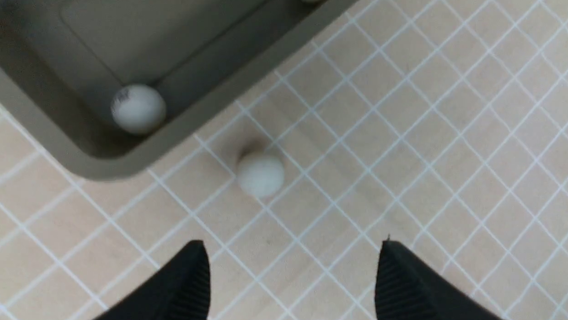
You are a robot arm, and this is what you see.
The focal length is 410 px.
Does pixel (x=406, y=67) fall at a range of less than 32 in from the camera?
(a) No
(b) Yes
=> b
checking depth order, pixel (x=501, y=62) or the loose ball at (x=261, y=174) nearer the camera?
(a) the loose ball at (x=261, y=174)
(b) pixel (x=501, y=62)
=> a
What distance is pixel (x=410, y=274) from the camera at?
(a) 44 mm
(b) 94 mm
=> b
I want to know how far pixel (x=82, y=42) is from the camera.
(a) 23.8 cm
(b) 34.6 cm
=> b
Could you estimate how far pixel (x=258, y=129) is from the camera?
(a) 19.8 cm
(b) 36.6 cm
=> b
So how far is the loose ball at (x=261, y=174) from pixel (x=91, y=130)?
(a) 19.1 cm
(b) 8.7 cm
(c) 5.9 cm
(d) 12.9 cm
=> d
